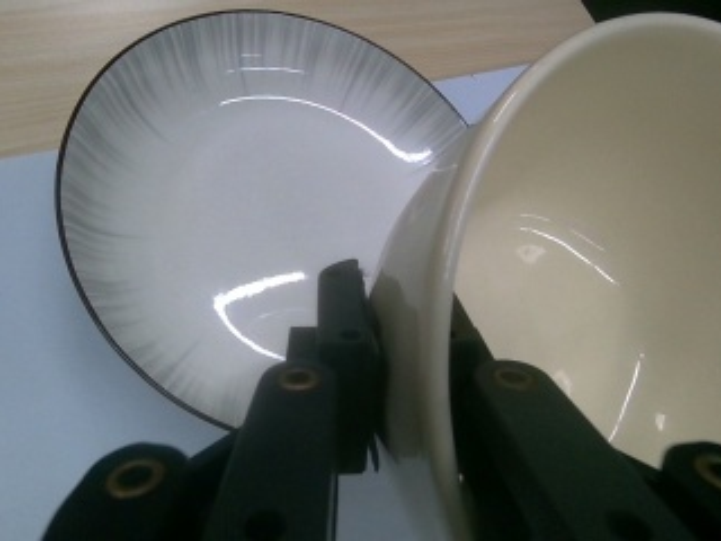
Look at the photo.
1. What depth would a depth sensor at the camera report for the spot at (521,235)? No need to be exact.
The depth is 142 mm.
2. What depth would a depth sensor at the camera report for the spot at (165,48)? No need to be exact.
The depth is 177 mm.
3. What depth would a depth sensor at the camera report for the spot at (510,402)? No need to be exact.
The depth is 63 mm.
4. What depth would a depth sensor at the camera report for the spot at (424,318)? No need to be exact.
The depth is 70 mm.
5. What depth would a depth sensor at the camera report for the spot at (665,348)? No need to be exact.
The depth is 134 mm.
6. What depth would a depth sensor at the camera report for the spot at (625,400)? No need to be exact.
The depth is 137 mm.
